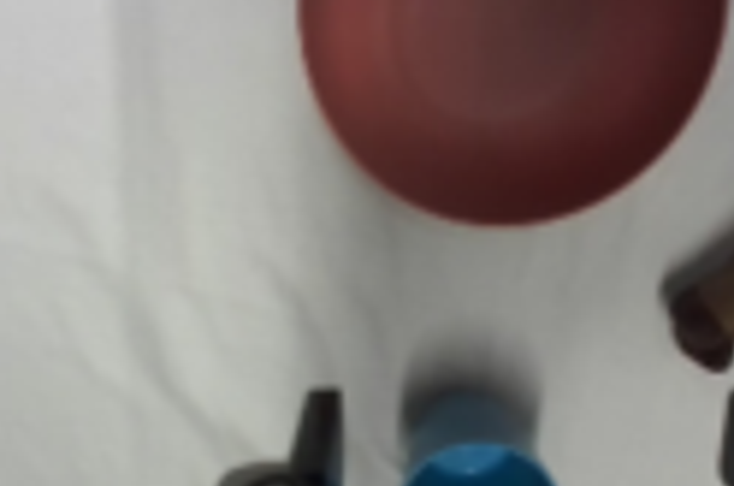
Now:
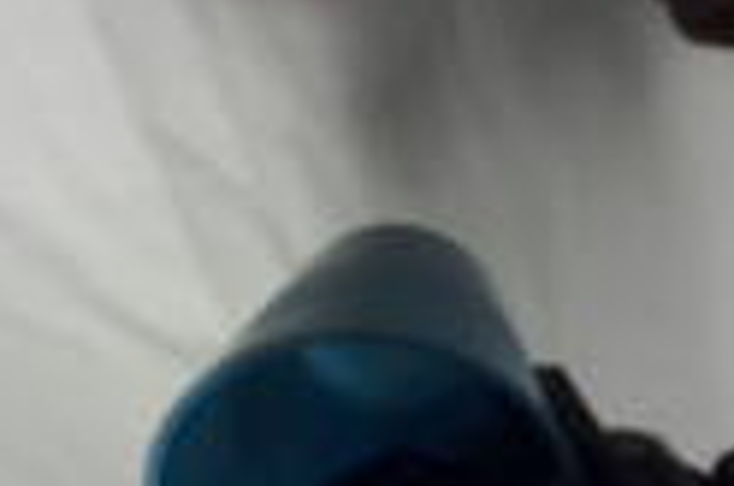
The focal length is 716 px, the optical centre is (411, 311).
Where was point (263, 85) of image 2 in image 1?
[368, 254]
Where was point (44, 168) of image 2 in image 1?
[165, 248]
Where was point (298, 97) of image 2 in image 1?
[391, 272]
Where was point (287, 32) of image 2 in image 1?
[403, 225]
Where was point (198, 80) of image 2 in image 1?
[320, 232]
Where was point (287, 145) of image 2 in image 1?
[367, 301]
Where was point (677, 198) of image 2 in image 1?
[635, 440]
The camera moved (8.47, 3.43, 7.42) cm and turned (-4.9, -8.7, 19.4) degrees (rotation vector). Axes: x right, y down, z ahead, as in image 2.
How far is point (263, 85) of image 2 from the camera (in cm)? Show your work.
Match in image 1: (368, 254)
Lens distortion: small
Corrected for the turn = (368, 254) rotated by (4.9, 8.7, -19.4) degrees = (448, 192)
Shift in x = 448 - 263 = 185 px
Pixels from centre = 448 - 411 = 37 px
Depth = (focal length · move right - pixels from centre · move ahead) / shift = (716 · 8.47 - 37 · 7.42) / 185 = (6064.52 - 274.54) / 185 = 5789.98 / 185 = 31.3 cm
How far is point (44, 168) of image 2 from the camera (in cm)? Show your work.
Match in image 1: (165, 248)
Lens distortion: small
Corrected for the turn = (165, 248) rotated by (4.9, 8.7, -19.4) degrees = (262, 256)
Shift in x = 262 - 44 = 218 px
Pixels from centre = 262 - 411 = -149 px
Depth = (focal length · move right - pixels from centre · move ahead) / shift = (716 · 8.47 - (-149) · 7.42) / 218 = (6064.52 - (-1105.58)) / 218 = 7170.1 / 218 = 32.9 cm
